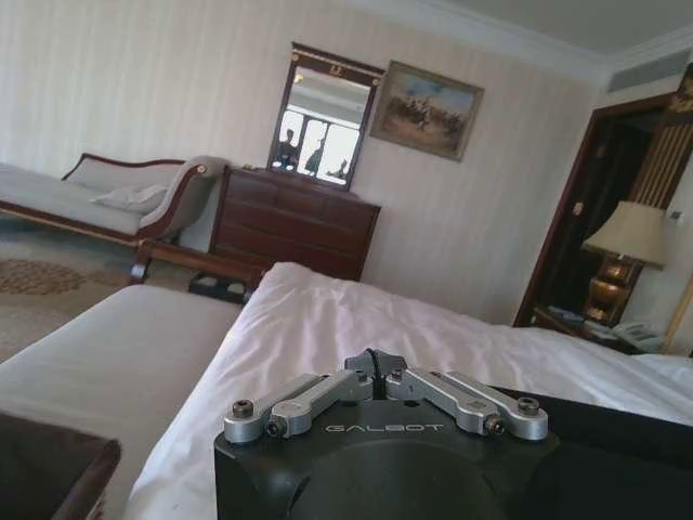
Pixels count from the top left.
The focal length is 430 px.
[INFO] point (x=342, y=299) vs point (x=449, y=293) closest: point (x=342, y=299)
[INFO] point (x=353, y=263) vs point (x=662, y=278) closest: point (x=662, y=278)
[INFO] point (x=623, y=341) vs point (x=230, y=41) closest: point (x=623, y=341)
[INFO] real distance point (x=353, y=263) to point (x=662, y=278): 6.3 feet
[INFO] measured depth of point (x=602, y=107): 11.1 feet
